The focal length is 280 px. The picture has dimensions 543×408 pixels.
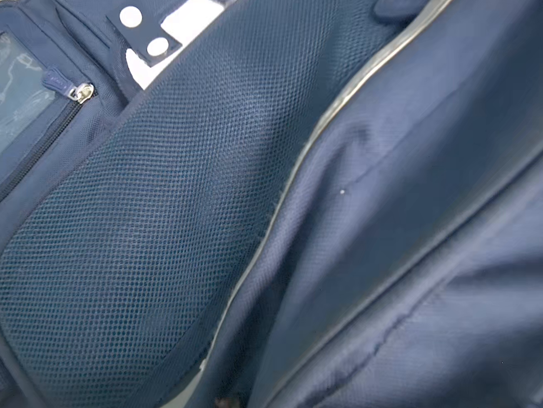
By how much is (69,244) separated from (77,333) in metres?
0.04

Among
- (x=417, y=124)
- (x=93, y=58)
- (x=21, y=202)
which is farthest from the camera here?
(x=93, y=58)

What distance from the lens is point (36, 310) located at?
120mm

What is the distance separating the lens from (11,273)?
0.13 m

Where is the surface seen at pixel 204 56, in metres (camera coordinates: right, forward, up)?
(-0.036, 0.154, 0.070)

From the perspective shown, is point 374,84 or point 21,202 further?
point 21,202

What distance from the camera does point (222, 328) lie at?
110mm

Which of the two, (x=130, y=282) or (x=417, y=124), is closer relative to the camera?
(x=417, y=124)

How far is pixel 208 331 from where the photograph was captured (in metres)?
0.12

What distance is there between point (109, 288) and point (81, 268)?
1.7 cm

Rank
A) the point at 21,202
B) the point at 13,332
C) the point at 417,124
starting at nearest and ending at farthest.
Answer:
the point at 417,124, the point at 13,332, the point at 21,202

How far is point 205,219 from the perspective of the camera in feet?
0.43

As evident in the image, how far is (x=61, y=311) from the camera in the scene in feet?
0.39

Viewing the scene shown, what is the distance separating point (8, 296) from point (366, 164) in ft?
0.55

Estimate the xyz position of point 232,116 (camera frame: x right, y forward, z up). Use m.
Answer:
(-0.020, 0.141, 0.039)

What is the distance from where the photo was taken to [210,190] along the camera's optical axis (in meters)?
0.14

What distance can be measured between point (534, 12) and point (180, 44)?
0.640 ft

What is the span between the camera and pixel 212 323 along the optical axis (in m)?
0.12

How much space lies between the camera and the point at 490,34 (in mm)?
93

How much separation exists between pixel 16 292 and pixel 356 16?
19.9 centimetres

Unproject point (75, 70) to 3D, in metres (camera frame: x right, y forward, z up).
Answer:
(-0.143, 0.205, 0.089)

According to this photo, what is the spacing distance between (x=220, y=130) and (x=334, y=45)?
6.2cm

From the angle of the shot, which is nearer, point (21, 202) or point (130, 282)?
point (130, 282)
